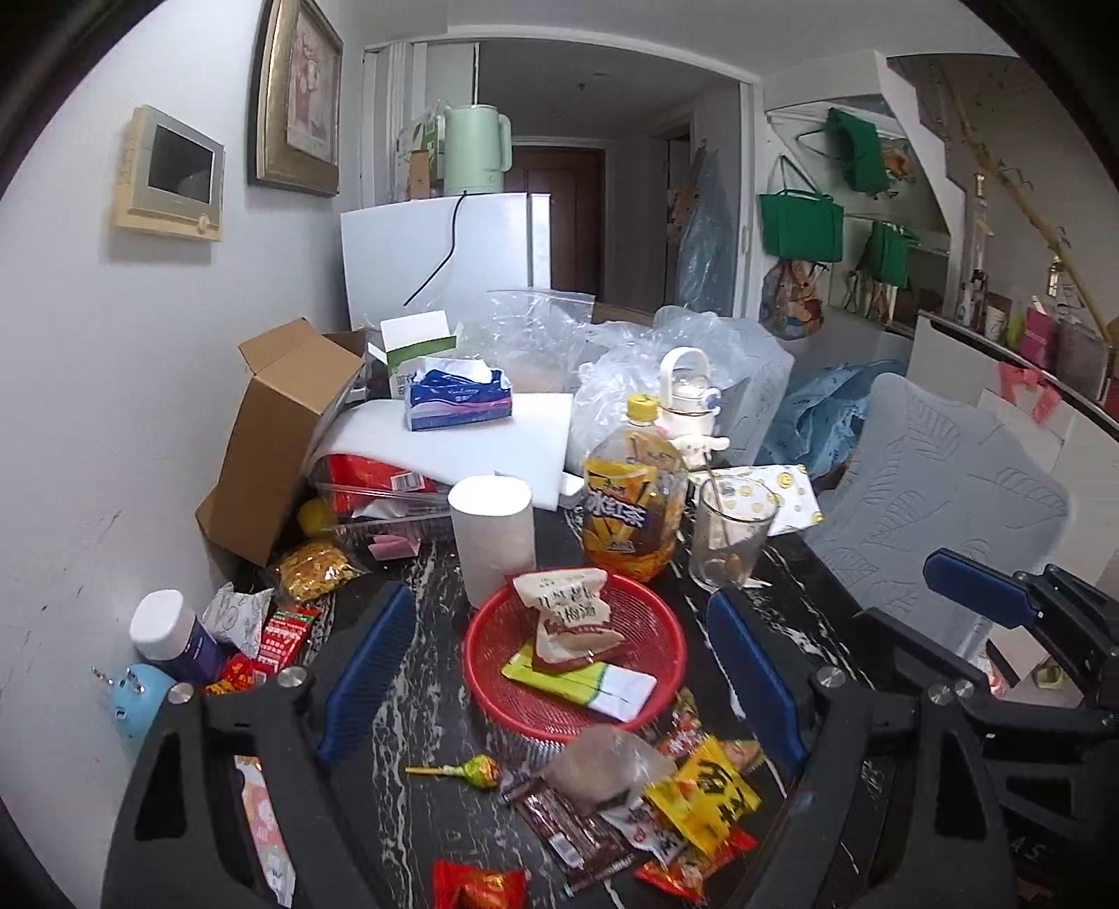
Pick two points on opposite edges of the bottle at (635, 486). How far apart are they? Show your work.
Actual span ≈ 10.0 cm
Edges: (584, 478), (684, 494)
Span in the image = √((684 - 584)² + (494 - 478)²) = 101 px
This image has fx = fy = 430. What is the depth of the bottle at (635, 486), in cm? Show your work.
Distance = focal length × actual span / span in the image = 430 × 10.0 / 101 = 42.6 cm
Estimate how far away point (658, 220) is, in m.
2.762
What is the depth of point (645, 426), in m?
0.394
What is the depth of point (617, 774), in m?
0.209
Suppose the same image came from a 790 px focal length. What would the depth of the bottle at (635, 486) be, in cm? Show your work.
Distance = focal length × actual span / span in the image = 790 × 10.0 / 101 = 78.2 cm
